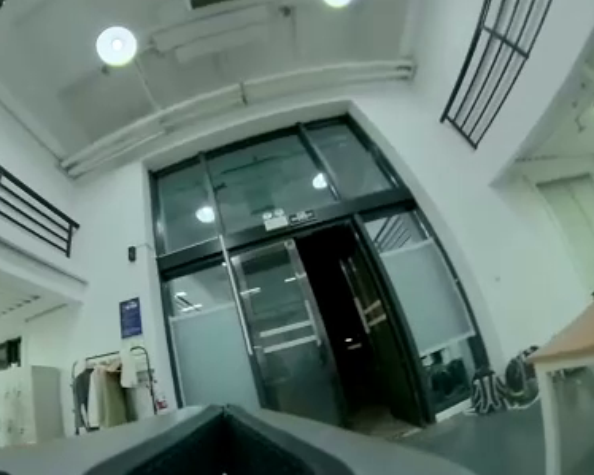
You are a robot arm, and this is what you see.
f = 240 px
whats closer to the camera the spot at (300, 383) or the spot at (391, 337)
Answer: the spot at (300, 383)
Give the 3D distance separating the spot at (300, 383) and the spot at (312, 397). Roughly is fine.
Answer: 19 centimetres
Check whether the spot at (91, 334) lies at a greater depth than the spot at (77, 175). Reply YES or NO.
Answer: NO
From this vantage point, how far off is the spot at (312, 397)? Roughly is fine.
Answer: 211 centimetres
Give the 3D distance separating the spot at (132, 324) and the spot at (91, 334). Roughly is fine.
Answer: 64 centimetres
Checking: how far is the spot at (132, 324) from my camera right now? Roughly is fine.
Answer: 206 centimetres
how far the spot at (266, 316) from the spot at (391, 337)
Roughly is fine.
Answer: 141 centimetres
